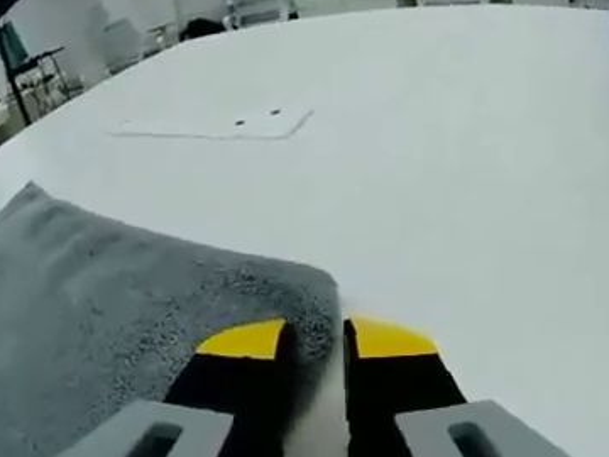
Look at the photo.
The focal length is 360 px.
What's the range from the camera to the spot at [320, 430]? Answer in cm.
10.5 centimeters
What's the range from the camera to the spot at [227, 39]? Answer in cm.
76.8 centimeters
What's the range from the camera to the spot at [215, 291]? Answer in cm.
15.4 centimeters
What's the range from the camera to the spot at [219, 200]? Answer in cm.
22.3 centimeters
What's the range from the camera to the spot at [166, 66]? Answer in cm.
67.8 centimeters
